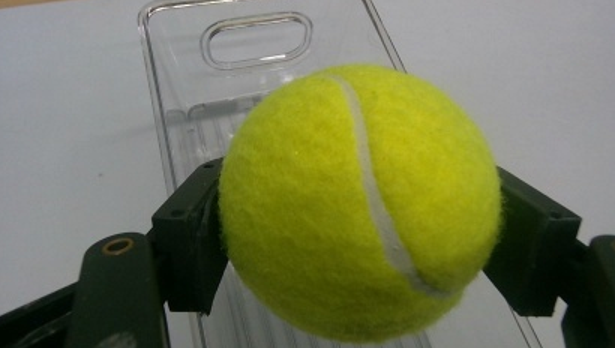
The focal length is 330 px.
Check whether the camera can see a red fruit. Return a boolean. False
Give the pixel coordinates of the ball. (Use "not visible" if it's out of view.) (x=362, y=200)
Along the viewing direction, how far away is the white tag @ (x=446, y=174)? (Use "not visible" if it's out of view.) not visible
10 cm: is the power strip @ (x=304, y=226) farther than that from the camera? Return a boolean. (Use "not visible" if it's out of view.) not visible
